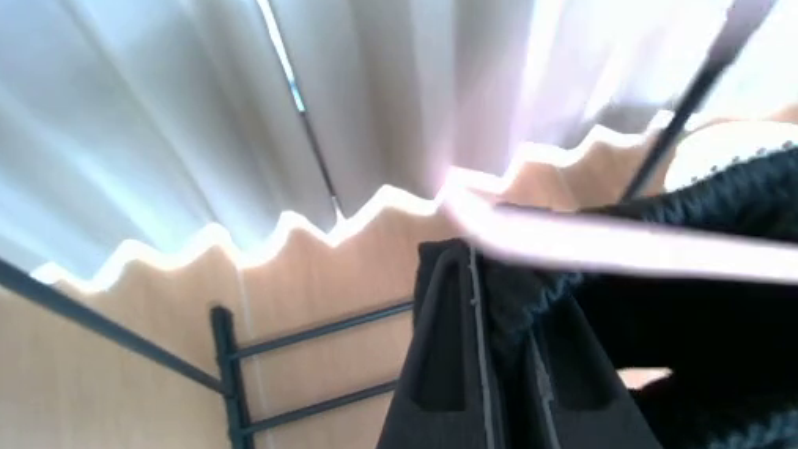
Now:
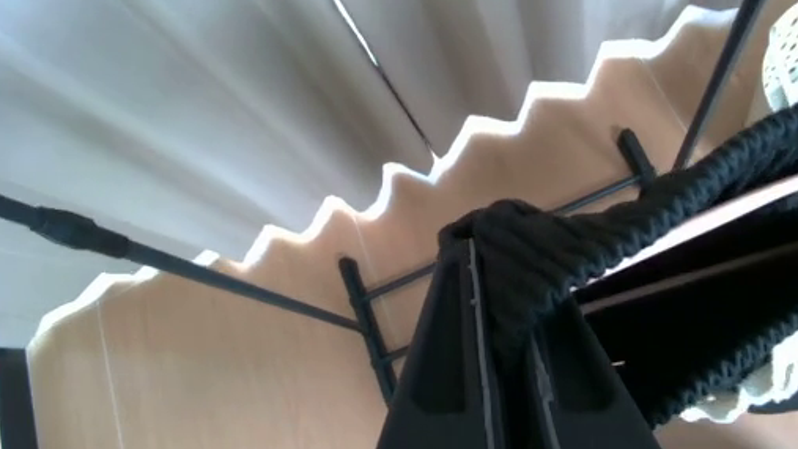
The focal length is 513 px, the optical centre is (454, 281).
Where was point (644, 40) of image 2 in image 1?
[560, 148]
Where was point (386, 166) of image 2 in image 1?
[285, 213]
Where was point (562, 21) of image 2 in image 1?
[492, 112]
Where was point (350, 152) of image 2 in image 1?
[251, 191]
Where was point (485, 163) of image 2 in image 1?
[392, 237]
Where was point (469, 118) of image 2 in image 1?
[384, 187]
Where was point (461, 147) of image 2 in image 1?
[371, 216]
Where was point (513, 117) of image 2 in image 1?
[430, 196]
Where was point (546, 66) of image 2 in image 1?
[472, 152]
